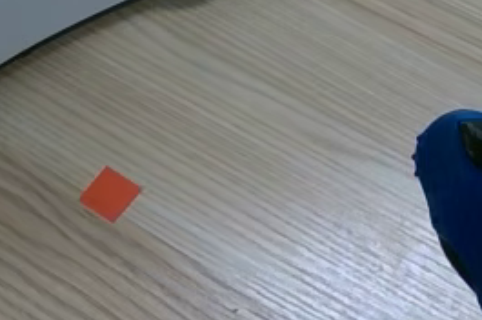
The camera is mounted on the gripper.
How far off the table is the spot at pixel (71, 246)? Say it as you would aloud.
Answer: Zero centimetres
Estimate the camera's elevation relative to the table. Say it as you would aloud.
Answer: Twenty-eight centimetres
